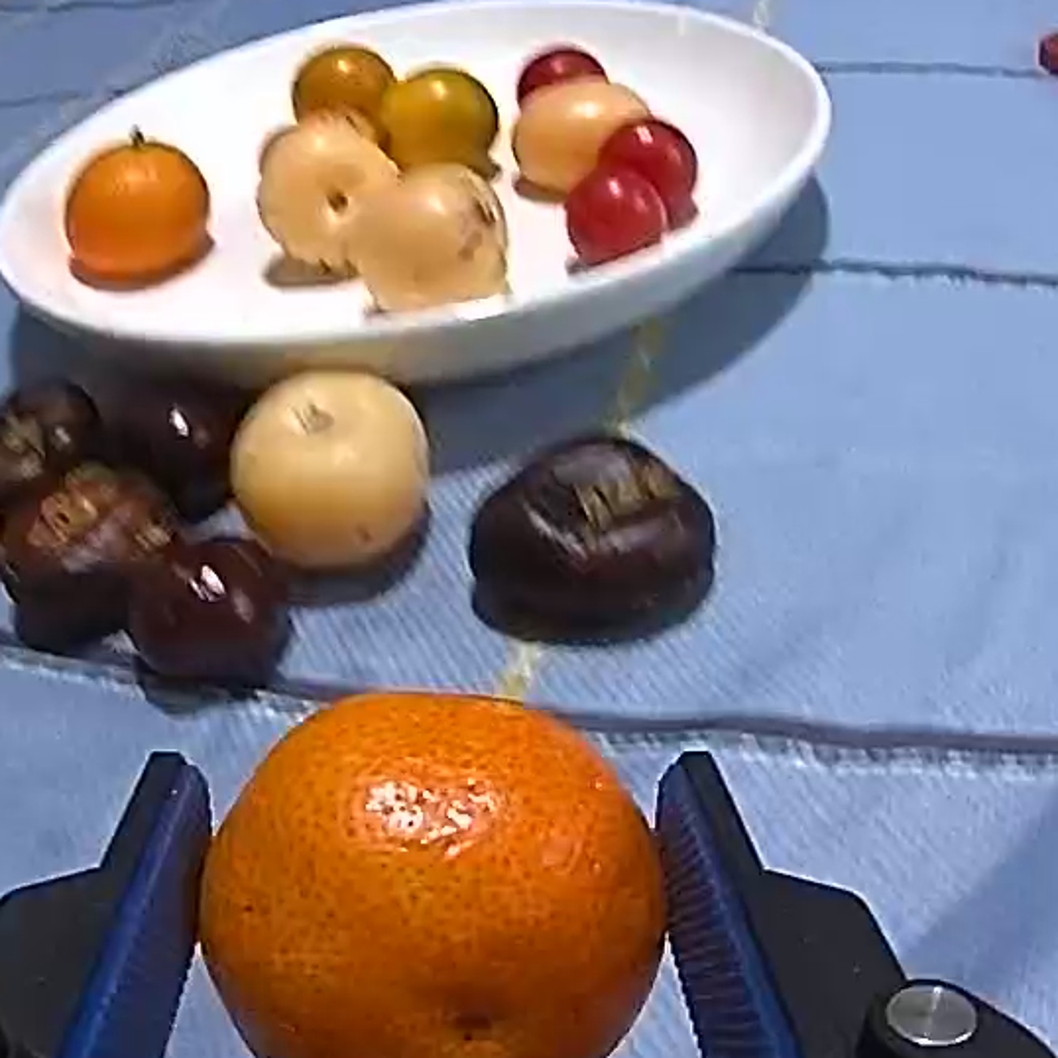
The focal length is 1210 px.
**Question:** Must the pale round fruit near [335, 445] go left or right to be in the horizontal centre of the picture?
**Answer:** Right.

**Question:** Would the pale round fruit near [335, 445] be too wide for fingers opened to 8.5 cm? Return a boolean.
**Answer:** False

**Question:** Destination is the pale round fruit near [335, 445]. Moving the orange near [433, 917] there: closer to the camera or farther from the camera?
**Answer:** Farther.

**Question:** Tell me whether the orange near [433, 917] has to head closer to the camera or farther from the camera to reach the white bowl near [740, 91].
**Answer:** Farther.

